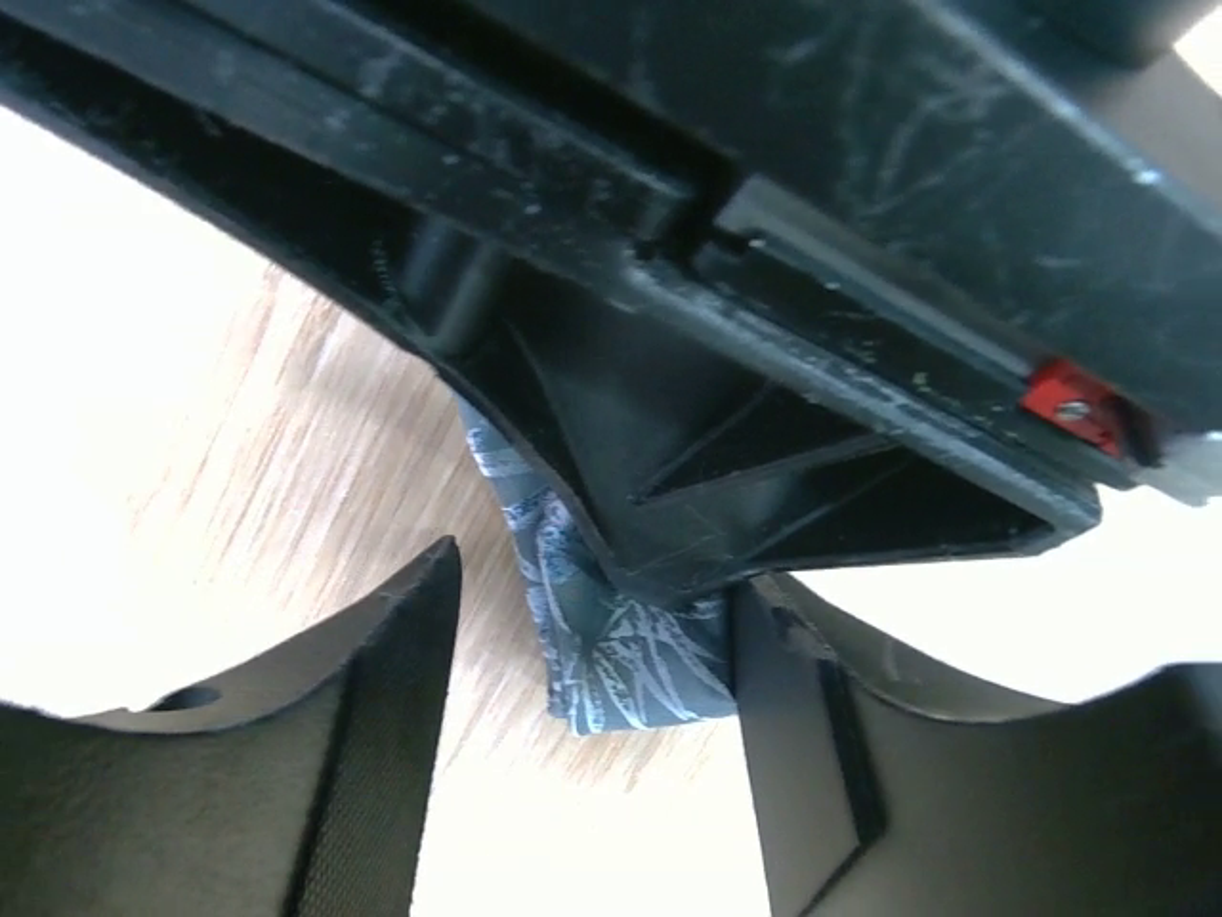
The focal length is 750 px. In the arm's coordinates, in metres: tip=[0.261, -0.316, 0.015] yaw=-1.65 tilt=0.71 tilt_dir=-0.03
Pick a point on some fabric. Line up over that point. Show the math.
Fabric: at (634, 663)
Where the gripper would land: (596, 549)
Error right in the picture ≈ 0.008 m
Error up in the picture ≈ -0.015 m
Picture right, in the arm's axes = (cos(yaw), sin(yaw)) = (cos(-1.65), sin(-1.65)) = (-0.079, -0.997)
Picture up, in the arm's axes = (-sin(yaw), cos(yaw)) = (0.997, -0.079)
Move = error right * picture right + error up * picture up = 0.008 * (-0.079, -0.997) + (-0.015) * (0.997, -0.079) = (-0.016, -0.007) m
New position = tip + move = (0.261, -0.316) + (-0.016, -0.007) = (0.245, -0.323) m
Distance to move = sqrt((-0.016)^2 + (-0.007)^2) = 0.017 m
Already lined up (within 0.02 m)? 0.017 < 0.02, so yes
